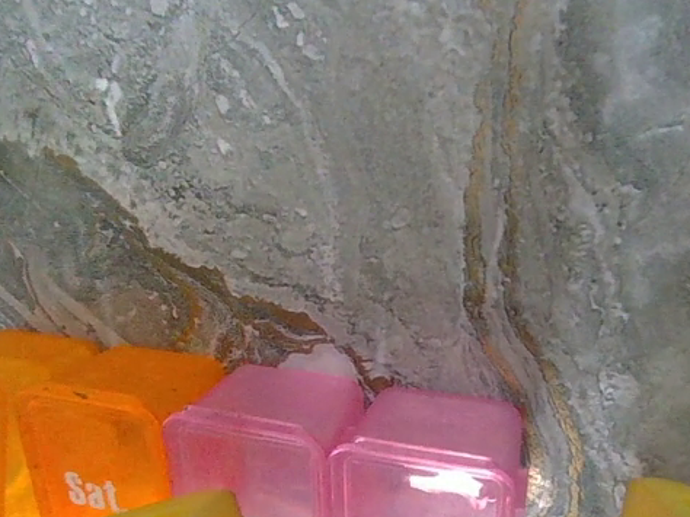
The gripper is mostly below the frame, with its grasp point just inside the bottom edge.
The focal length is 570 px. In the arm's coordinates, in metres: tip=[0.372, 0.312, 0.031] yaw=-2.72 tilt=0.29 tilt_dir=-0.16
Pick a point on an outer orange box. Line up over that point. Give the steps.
Outer orange box: at (90, 424)
Going straight down, the gripper lands at: (430, 510)
Gap right in the picture: about -0.056 m
Gap up in the picture: about 0.015 m
Picture right, in the arm's axes = (cos(yaw), sin(yaw)) = (cos(-2.72), sin(-2.72)) = (-0.912, -0.409)
Picture up, in the arm's axes = (-sin(yaw), cos(yaw)) = (0.409, -0.912)
Move = gap right * picture right + gap up * picture up = -0.056 * (-0.912, -0.409) + 0.015 * (0.409, -0.912) = (0.057, 0.009) m
New position = tip + move = (0.372, 0.312) + (0.057, 0.009) = (0.429, 0.321) m
Distance to move = sqrt(0.057^2 + 0.009^2) = 0.058 m
Lined up to begin with (within 0.02 m)? 0.058 >= 0.02, so no
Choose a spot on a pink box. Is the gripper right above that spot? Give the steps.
Pink box: at (258, 439)
Going straight down, the gripper lands at: (430, 510)
Gap right in the picture: about -0.025 m
Gap up in the picture: about 0.016 m
Picture right, in the arm's axes = (cos(yaw), sin(yaw)) = (cos(-2.72), sin(-2.72)) = (-0.912, -0.409)
Picture up, in the arm's axes = (-sin(yaw), cos(yaw)) = (0.409, -0.912)
Move = gap right * picture right + gap up * picture up = -0.025 * (-0.912, -0.409) + 0.016 * (0.409, -0.912) = (0.029, -0.004) m
New position = tip + move = (0.372, 0.312) + (0.029, -0.004) = (0.401, 0.308) m
Distance to move = sqrt(0.029^2 + (-0.004)^2) = 0.029 m
Lined up (within 0.02 m)? 0.029 >= 0.02, so no
